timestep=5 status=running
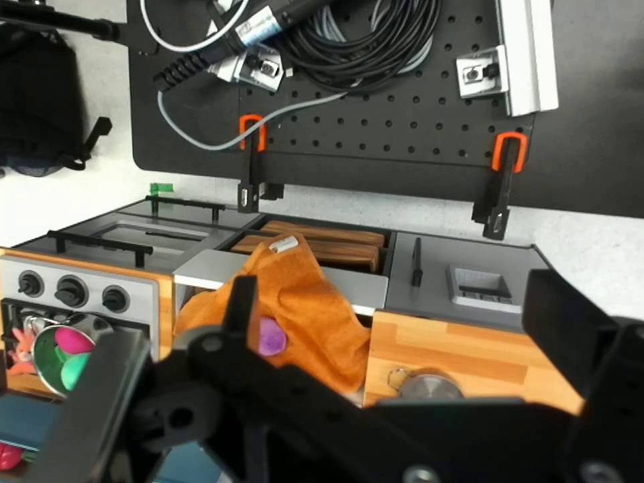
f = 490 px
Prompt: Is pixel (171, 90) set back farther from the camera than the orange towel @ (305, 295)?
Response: no

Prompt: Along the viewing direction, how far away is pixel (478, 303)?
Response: 77.4 centimeters

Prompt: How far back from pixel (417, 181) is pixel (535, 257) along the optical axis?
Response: 55.2 centimeters

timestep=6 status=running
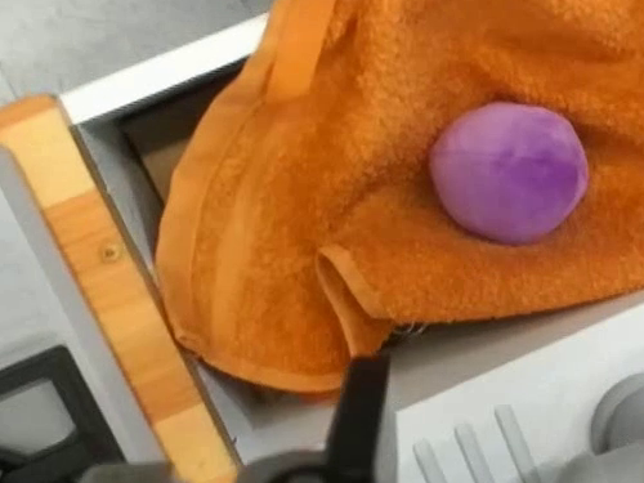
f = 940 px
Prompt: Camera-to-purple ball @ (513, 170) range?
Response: 38.4 centimeters

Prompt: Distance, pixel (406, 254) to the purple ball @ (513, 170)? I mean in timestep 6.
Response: 5.7 centimeters

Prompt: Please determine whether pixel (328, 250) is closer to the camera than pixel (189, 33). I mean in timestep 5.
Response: no

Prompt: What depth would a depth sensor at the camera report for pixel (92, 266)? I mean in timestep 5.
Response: 80.6 centimeters

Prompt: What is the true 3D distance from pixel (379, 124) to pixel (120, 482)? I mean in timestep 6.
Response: 28.7 centimeters

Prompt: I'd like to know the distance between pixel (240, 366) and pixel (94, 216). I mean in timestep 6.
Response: 8.2 centimeters

